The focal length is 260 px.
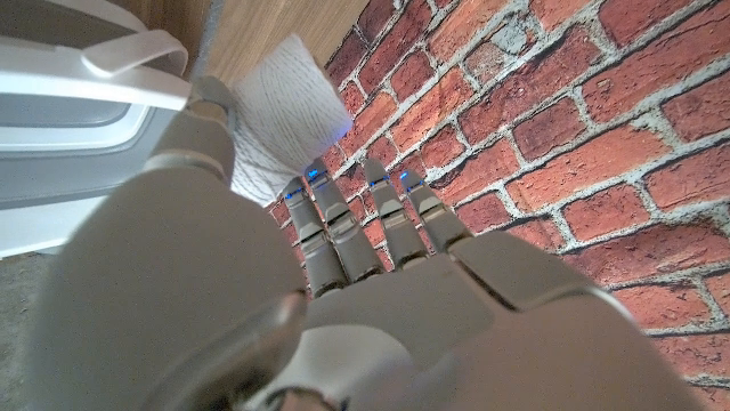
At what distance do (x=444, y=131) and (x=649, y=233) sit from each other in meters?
0.32

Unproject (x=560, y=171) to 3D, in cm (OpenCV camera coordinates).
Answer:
(31.4, -5.7, 39.8)

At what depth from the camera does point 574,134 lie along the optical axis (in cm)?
38.1

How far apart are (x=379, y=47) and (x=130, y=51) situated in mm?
452

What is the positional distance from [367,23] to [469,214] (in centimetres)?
40.7

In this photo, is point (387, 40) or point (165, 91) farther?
point (387, 40)

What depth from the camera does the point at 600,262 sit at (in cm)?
39.6

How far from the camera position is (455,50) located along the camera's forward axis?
440mm

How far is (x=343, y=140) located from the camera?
644 mm

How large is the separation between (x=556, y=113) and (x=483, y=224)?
19.8 cm

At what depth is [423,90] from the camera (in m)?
0.49

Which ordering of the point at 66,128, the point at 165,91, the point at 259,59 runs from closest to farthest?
the point at 165,91 → the point at 66,128 → the point at 259,59

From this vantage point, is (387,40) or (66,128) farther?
(387,40)

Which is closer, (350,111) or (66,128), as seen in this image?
(66,128)

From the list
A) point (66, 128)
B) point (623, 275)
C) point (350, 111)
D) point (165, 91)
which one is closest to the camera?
point (165, 91)

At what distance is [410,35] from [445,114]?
151 mm

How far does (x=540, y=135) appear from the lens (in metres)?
0.40

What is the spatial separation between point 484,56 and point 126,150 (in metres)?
0.54

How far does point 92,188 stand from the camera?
0.31 m

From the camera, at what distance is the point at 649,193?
1.149 ft

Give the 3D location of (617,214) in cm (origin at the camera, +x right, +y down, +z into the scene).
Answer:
(37.6, 0.3, 37.3)

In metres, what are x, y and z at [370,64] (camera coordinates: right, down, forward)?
(0.023, -0.287, 0.542)

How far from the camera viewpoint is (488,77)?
42.2cm
